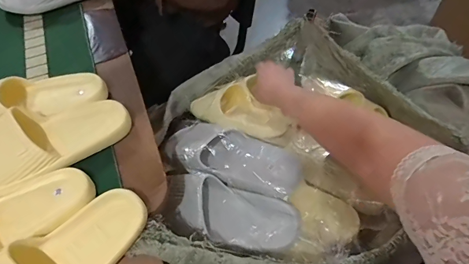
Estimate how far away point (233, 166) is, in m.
0.602
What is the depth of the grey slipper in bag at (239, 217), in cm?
59.1
